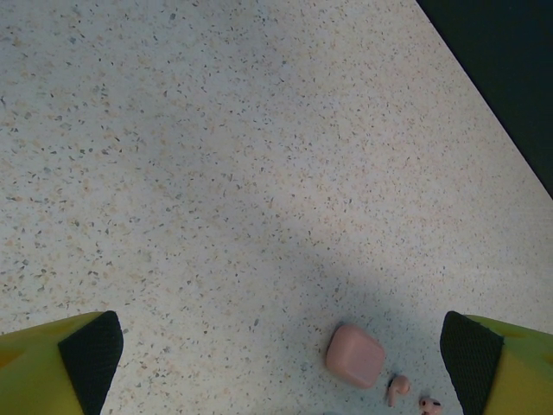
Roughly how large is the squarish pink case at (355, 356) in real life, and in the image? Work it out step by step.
True size: about 4.5 cm
Endpoints: (344, 381), (366, 332)
Size in pixels = sqrt((366 - 344)^2 + (381 - 332)^2) = 54 px
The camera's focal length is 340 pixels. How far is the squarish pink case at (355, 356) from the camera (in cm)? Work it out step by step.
Distance = focal length * true size / size in pixels = 340 * 4.5 / 54 = 28.3 cm
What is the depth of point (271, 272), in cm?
27.1
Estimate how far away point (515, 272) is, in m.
0.497
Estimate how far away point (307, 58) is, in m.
0.302
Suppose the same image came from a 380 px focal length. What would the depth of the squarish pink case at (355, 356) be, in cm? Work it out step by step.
Distance = focal length * true size / size in pixels = 380 * 4.5 / 54 = 31.7 cm
